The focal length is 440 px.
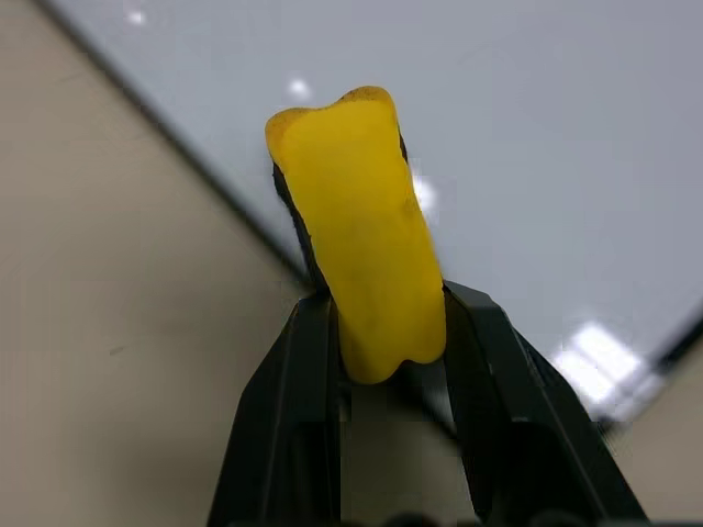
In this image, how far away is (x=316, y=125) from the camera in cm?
9.2

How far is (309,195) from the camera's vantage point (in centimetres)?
9.2

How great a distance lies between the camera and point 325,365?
0.227 ft

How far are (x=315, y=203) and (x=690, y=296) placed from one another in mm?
106

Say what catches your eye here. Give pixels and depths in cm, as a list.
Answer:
- eraser (363, 231): 8.9 cm

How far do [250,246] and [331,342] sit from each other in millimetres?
54

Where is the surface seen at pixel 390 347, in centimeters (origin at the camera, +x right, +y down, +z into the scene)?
(0.9, 1.7, 8.9)

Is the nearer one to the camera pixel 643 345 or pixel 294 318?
pixel 294 318

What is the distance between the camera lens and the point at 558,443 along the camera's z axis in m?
0.060

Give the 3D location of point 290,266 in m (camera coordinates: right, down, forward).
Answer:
(-0.015, 0.001, 0.118)

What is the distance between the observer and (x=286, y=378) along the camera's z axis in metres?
0.068

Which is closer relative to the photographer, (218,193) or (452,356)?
(452,356)

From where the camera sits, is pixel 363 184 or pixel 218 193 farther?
pixel 218 193

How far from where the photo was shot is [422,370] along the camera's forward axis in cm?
10.1

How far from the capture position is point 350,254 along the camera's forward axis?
0.293 feet

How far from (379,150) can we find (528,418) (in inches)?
2.30

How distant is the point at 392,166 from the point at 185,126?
0.071 metres

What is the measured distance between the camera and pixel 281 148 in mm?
96
